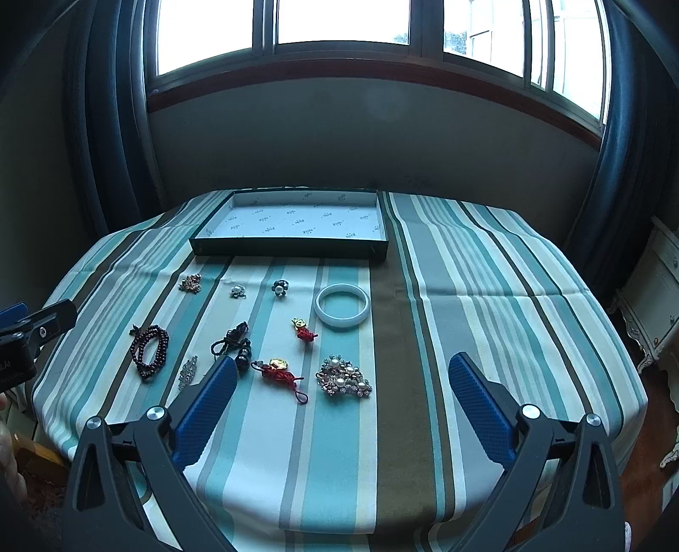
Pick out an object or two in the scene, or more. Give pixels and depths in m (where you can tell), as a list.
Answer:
- white bangle (342, 306)
- dark bead bracelet (150, 350)
- red knot charm (280, 372): 0.246 m
- white cabinet (656, 293)
- shallow dark tray (293, 247): 0.395 m
- pearl brooch (345, 378): 0.244 m

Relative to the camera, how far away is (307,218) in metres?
0.506

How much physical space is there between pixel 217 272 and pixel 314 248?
16.0 centimetres

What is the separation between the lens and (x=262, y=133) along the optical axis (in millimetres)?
778

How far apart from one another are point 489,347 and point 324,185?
32.17 inches

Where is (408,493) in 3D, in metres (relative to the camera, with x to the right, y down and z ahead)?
(0.055, 0.176, 0.162)

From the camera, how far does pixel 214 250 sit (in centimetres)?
40.4

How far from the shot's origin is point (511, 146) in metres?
0.743

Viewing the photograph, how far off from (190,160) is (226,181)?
19.1cm

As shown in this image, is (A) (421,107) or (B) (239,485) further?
(A) (421,107)

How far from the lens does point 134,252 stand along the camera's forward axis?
1.399ft

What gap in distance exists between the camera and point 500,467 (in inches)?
6.55

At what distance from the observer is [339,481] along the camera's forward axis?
0.173 metres

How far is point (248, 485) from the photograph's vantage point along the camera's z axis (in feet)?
0.531

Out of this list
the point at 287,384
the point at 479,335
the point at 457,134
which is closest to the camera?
the point at 287,384

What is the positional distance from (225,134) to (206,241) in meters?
0.644

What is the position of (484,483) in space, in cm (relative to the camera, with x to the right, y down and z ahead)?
(12.9, 18.1, 15.8)

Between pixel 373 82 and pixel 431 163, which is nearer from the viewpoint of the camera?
pixel 373 82
